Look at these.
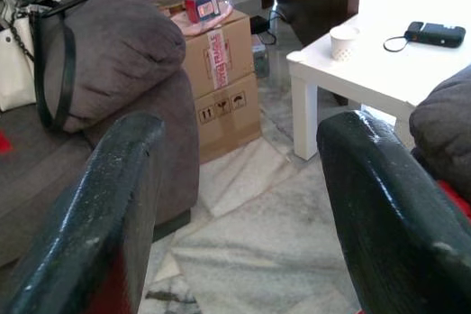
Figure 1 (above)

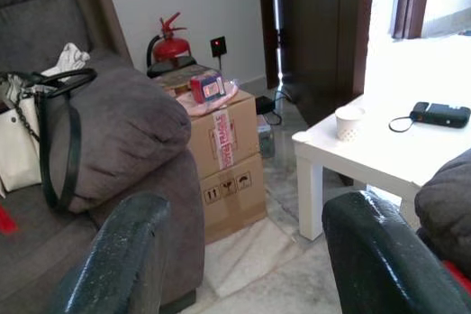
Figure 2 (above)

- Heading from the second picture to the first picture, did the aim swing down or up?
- Down.
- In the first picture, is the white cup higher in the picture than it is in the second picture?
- Yes.
